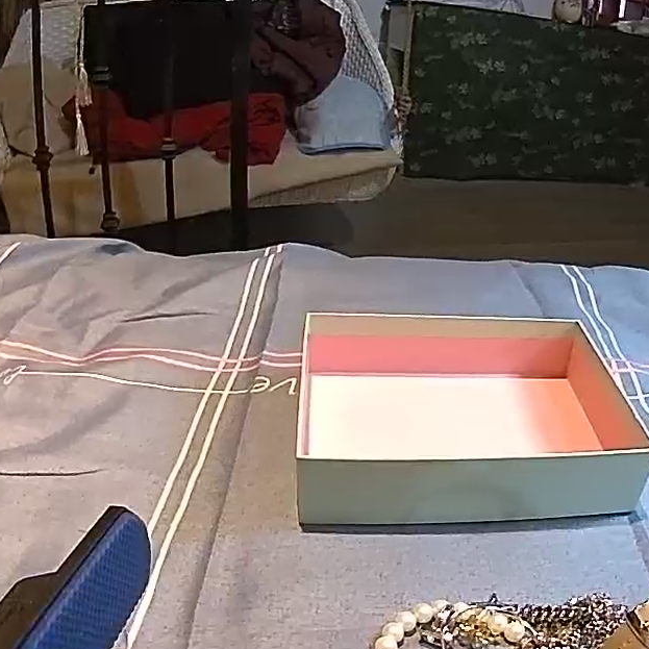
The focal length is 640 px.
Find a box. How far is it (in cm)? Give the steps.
Position in the image: (419, 419)
Edge pixels: (298, 419), (637, 419)
Apparent size = 637 - 298 = 339 px
True size ≈ 21.4 cm
Distance = focal length * true size / apparent size = 640 * 21.4 / 339 = 40.4 cm
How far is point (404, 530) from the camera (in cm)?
33.2
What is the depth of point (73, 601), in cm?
7.9
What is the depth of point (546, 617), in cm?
28.0
